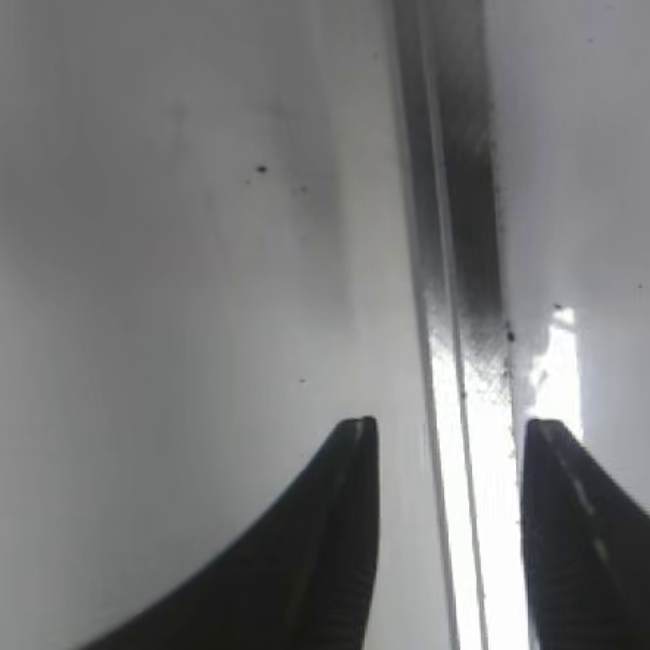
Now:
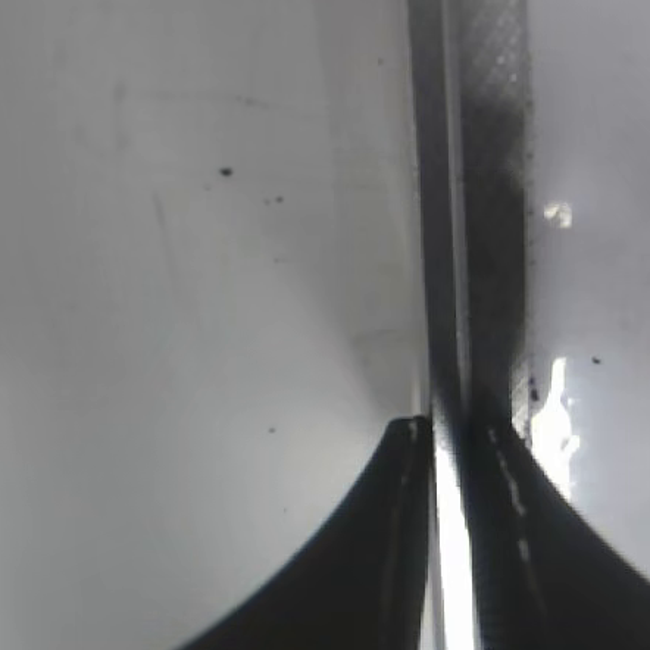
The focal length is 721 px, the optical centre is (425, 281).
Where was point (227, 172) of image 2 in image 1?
[262, 169]
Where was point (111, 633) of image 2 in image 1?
[165, 566]
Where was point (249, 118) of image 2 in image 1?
[278, 126]
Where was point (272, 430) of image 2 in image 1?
[300, 382]
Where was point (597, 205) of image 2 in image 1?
[554, 185]
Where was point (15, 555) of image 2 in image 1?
[86, 498]
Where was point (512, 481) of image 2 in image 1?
on the gripper
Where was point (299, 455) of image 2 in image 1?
[322, 403]
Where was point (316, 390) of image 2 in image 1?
[335, 347]
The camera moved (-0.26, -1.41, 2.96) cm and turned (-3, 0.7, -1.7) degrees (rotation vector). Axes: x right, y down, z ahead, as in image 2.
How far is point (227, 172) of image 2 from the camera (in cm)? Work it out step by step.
Same point in image 1: (262, 169)
Lens distortion: small
With the camera's turn undone = (262, 169) rotated by (3, -0.7, 1.7) degrees = (255, 125)
Disparity in y = 125 - 172 = -47 px
Pixels from centre = 125 - 281 = -156 px
Depth = (focal length * move down - pixels from centre * move ahead) / disparity = (721 * (-1.41) - (-156) * 2.96) / (-47) = (-1016.61 - (-461.76)) / (-47) = -554.85 / (-47) = 11.8 cm
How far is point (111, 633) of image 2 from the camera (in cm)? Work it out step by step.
Same point in image 1: (165, 566)
Lens distortion: small
With the camera's turn undone = (165, 566) rotated by (3, -0.7, 1.7) degrees = (152, 517)
Disparity in y = 517 - 633 = -116 px
Pixels from centre = 517 - 281 = 236 px
Depth = (focal length * move down - pixels from centre * move ahead) / disparity = (721 * (-1.41) - 236 * 2.96) / (-116) = (-1016.61 - 698.56) / (-116) = -1715.17 / (-116) = 14.8 cm
